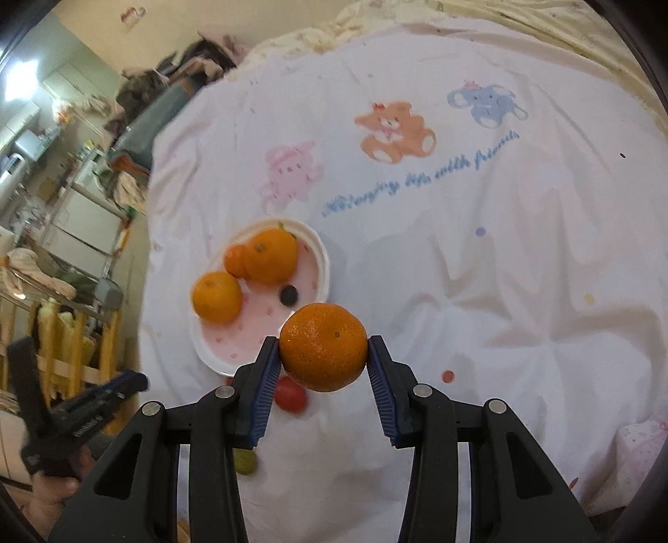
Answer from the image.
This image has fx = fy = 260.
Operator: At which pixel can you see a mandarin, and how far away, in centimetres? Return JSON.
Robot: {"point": [322, 346], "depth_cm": 10.5}
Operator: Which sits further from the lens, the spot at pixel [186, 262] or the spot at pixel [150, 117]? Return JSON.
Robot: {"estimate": "spot at pixel [150, 117]"}
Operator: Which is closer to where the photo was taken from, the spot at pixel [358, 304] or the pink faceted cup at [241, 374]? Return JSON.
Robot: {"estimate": null}
